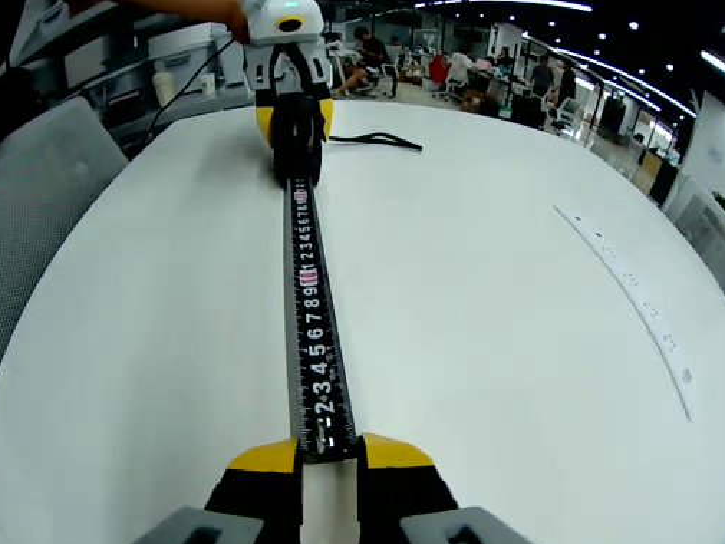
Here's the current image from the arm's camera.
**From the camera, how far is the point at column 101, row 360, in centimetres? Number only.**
12.7

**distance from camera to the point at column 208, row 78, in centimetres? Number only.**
93.8

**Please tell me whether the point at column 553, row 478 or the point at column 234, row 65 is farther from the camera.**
point at column 234, row 65

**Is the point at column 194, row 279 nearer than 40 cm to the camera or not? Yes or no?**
Yes.

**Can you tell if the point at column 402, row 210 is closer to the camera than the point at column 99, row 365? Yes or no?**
No.

